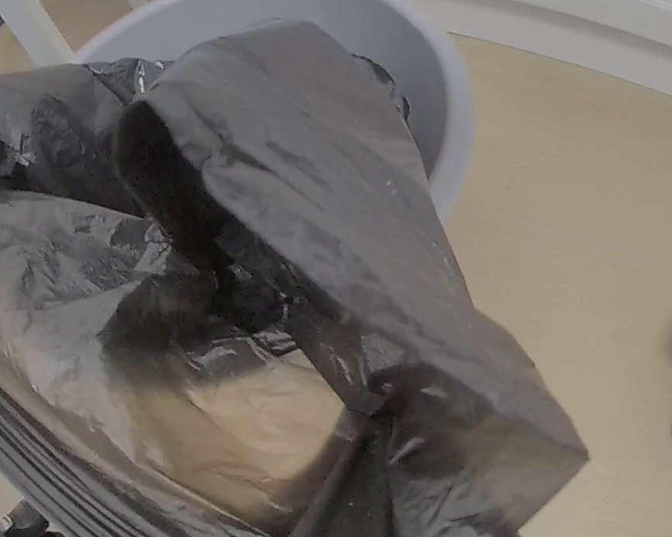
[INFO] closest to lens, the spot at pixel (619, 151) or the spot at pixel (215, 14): the spot at pixel (215, 14)
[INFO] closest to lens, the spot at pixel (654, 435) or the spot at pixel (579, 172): the spot at pixel (654, 435)
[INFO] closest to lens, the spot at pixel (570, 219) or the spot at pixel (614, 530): the spot at pixel (614, 530)
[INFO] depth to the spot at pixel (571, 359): 12.5 inches
